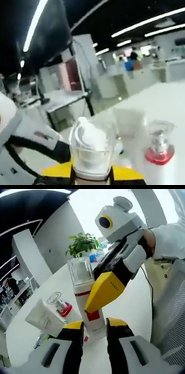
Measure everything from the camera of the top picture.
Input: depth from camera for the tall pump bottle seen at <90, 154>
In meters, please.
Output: 0.079 meters
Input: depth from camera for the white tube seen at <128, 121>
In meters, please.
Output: 0.200 meters
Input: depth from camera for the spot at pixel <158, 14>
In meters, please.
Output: 3.808 meters
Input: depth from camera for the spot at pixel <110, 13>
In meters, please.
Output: 3.746 meters
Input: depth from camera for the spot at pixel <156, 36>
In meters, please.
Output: 4.529 meters
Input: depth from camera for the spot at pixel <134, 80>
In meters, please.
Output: 2.954 meters
